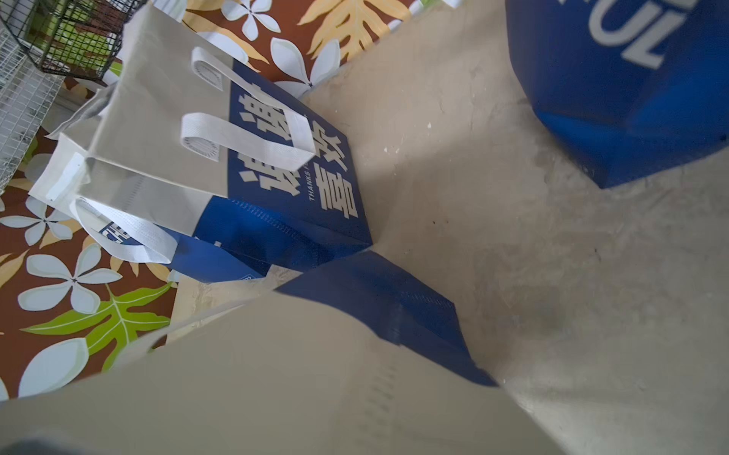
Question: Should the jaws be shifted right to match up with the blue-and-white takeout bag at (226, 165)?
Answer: Nope

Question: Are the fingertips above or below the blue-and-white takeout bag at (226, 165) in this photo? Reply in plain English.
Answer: The fingertips appear below the blue-and-white takeout bag at (226, 165) in the photo.

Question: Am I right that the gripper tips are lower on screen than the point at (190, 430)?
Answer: Nope.

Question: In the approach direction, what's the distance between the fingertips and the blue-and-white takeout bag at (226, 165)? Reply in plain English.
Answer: Depth-wise, along the approach, the blue-and-white takeout bag at (226, 165) lies in front of the fingers by 16.1 centimeters.

